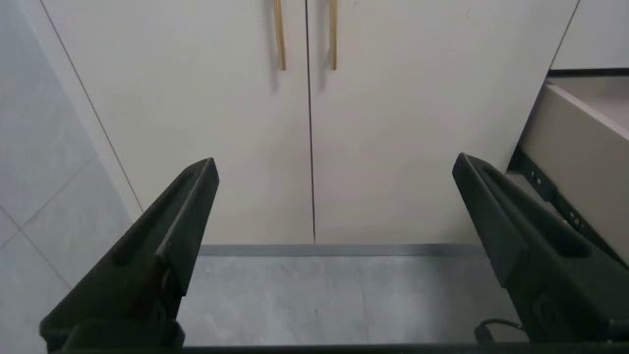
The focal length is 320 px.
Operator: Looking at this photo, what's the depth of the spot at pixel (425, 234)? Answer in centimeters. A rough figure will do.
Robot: 79 cm.
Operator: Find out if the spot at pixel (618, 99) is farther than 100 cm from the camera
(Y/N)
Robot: N.
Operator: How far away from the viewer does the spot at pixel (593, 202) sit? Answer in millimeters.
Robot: 465 mm.
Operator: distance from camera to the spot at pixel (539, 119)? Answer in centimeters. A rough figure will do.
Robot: 57 cm.
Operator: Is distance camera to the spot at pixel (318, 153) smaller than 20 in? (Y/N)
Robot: N.
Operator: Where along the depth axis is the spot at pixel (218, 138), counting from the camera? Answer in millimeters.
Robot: 623 mm.
